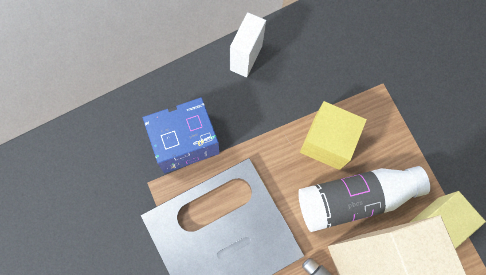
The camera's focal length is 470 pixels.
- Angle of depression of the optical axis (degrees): 74
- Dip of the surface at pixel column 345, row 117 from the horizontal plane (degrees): 0
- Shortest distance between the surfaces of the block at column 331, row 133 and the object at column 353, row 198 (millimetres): 12
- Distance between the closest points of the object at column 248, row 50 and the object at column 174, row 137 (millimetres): 59
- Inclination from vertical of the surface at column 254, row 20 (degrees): 90
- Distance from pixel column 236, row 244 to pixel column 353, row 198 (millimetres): 125
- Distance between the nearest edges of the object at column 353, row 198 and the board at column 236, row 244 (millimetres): 17
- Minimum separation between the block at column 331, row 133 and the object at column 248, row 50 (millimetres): 88
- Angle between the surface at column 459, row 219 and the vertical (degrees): 90
